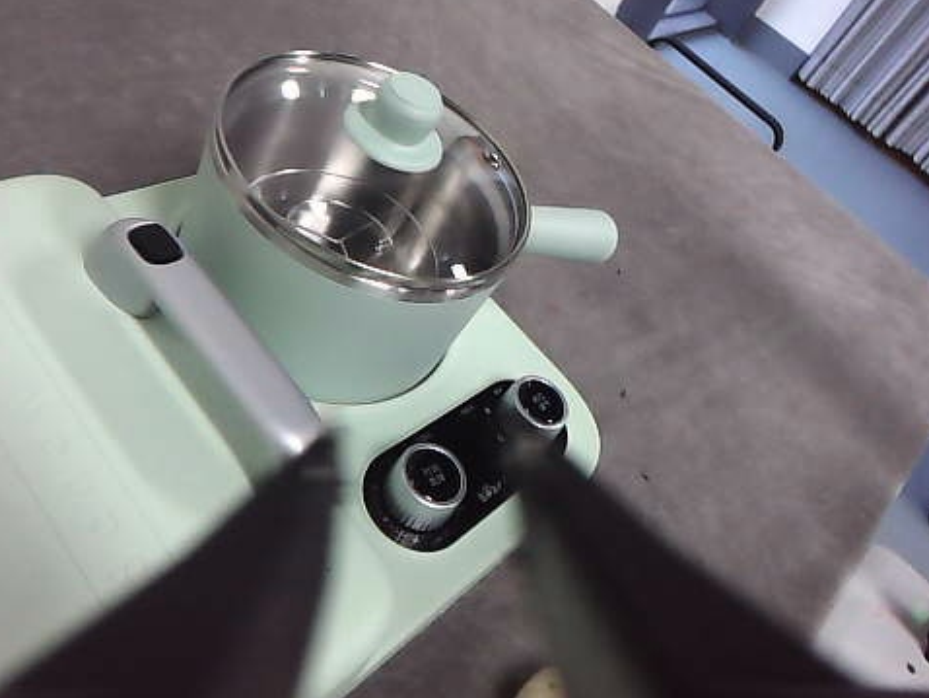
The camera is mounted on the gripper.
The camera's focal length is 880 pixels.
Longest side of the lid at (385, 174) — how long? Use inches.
5.9 in.
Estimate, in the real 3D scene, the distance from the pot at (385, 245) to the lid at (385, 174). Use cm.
3.5 cm.
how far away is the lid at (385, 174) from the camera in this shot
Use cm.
42.5 cm.
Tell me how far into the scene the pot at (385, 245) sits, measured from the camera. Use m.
0.426 m.
